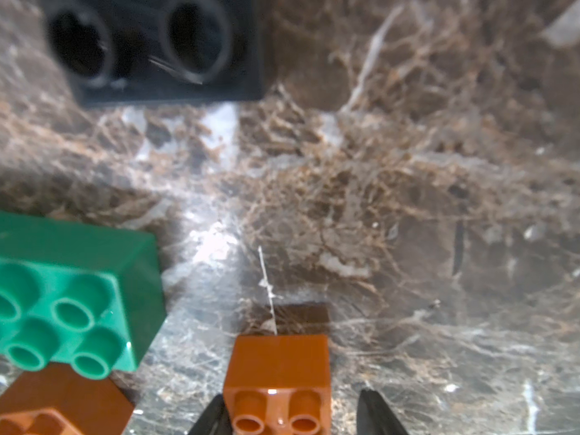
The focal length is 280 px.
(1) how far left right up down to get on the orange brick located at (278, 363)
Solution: Just 0.6 cm left and 1.8 cm up.
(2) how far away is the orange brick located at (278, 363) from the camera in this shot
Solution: Estimated at 8.9 cm.
